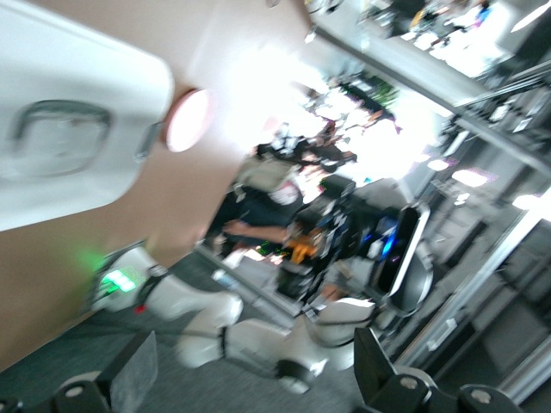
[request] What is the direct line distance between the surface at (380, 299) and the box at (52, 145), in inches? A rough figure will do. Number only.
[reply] 17
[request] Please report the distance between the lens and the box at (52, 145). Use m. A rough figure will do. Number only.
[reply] 0.37
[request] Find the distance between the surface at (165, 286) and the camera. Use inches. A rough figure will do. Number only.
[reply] 40
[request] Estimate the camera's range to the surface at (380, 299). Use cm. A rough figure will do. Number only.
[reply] 42
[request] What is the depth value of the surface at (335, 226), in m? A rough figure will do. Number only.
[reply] 0.38
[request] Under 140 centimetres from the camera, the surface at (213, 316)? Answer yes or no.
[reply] Yes
